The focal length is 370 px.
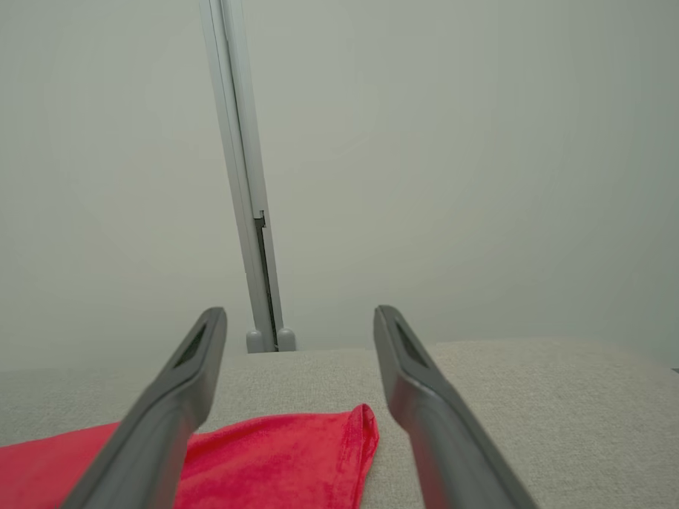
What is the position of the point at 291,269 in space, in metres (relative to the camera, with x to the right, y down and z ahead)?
(-0.098, 0.031, 0.732)

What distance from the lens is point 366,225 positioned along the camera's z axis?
2.341 ft

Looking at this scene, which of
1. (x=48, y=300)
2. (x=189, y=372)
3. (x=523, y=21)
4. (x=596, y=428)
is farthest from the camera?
(x=48, y=300)

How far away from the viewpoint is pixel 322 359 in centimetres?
42.2

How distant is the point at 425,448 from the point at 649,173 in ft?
2.767

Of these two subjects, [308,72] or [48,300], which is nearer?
[308,72]

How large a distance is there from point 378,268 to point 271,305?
9.32 inches

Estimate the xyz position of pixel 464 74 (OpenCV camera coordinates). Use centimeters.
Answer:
(20.4, -29.5, 65.3)

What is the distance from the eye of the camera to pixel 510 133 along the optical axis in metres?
0.680

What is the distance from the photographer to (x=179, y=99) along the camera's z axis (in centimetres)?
64.4

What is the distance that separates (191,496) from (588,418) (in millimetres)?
316

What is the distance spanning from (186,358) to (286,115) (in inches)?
25.12

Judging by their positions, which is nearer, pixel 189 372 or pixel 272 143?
pixel 189 372

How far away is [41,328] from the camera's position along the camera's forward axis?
2.437ft

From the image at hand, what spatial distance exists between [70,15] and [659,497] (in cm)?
94.9

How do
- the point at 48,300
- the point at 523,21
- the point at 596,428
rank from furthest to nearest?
1. the point at 48,300
2. the point at 523,21
3. the point at 596,428

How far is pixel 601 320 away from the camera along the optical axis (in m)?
0.781

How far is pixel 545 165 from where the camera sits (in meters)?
0.696

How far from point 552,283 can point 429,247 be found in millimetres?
252

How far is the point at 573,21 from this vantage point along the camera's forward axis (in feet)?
2.094

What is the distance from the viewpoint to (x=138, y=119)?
2.124ft

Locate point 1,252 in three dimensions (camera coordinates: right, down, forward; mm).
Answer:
(-721, -8, 694)
